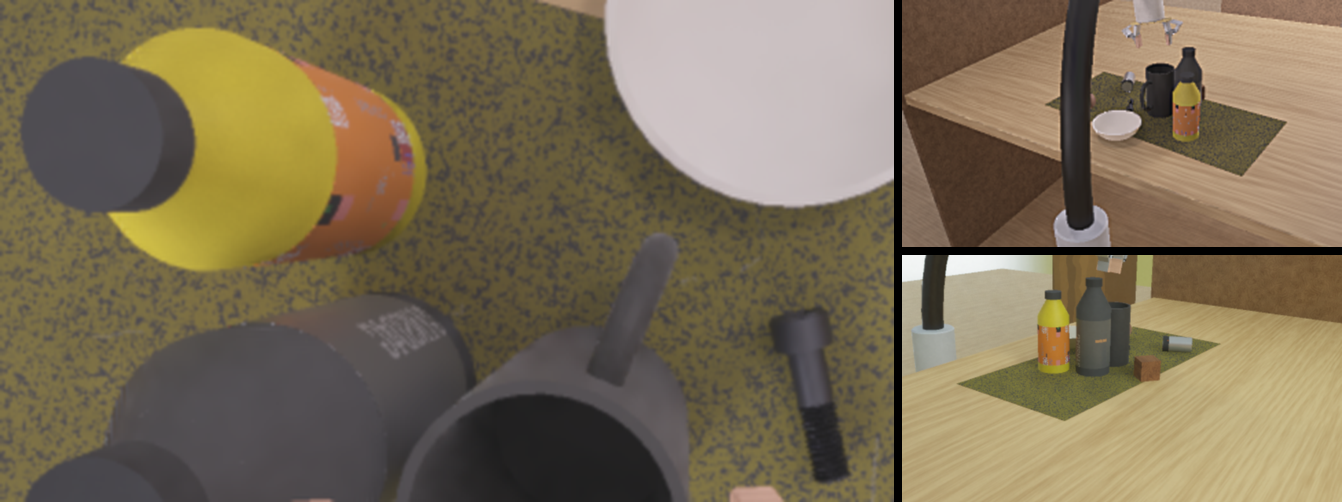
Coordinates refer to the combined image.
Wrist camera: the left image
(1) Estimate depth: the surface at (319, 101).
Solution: The surface at (319, 101) sits about 24.8 cm away.
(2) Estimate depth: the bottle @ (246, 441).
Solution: The bottle @ (246, 441) sits about 19.8 cm away.
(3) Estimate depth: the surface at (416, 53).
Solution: The surface at (416, 53) sits about 33.4 cm away.
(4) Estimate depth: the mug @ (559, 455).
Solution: The mug @ (559, 455) sits about 32.2 cm away.
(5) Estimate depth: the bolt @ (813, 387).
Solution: The bolt @ (813, 387) sits about 29.1 cm away.
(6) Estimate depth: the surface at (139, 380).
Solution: The surface at (139, 380) sits about 22.0 cm away.
